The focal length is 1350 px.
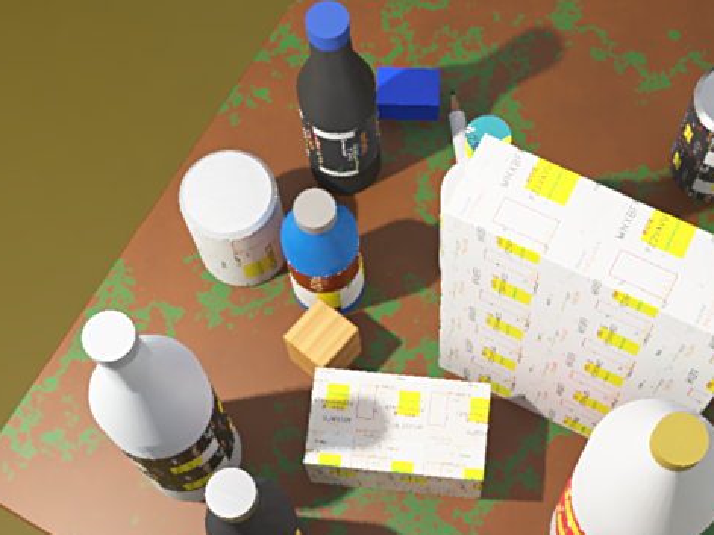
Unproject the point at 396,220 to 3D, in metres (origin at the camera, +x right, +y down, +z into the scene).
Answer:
(0.033, -0.039, 1.121)

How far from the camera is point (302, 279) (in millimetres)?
1021

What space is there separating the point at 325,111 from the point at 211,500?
322 mm

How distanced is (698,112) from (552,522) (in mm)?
328

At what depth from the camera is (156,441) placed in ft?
2.853

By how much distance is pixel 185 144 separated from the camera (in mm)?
1849

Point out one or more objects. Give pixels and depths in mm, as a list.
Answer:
- block (408, 93): 1132 mm
- box (397, 432): 985 mm

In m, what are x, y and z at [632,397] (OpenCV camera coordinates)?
(0.187, 0.088, 0.910)

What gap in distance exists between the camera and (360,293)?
3.561ft

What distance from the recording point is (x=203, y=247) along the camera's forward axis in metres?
1.043

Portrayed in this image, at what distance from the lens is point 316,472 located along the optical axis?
1.008m

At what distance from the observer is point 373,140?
1067 millimetres

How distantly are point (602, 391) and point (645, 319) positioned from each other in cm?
16.4

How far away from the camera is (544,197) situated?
0.780 metres
